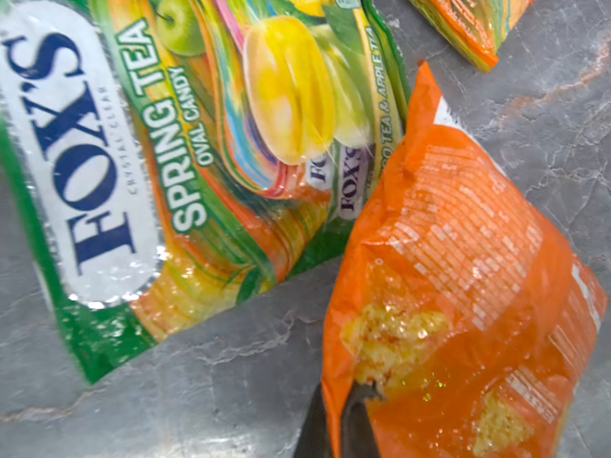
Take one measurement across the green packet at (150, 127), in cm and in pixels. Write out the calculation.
Actual size: about 14.7 cm
Edges: (7, 175), (396, 47)
Size in the image = sqrt((396 - 7)^2 + (175 - 47)^2) = 410 px
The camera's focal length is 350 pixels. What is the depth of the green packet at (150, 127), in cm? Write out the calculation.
Depth = focal length * actual size / size in the image = 350 * 14.7 / 410 = 12.5 cm
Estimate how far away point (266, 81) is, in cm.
12.7
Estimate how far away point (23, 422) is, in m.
0.132
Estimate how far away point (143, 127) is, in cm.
11.9
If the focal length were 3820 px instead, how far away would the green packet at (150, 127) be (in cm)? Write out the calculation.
Depth = focal length * actual size / size in the image = 3820 * 14.7 / 410 = 137.0 cm
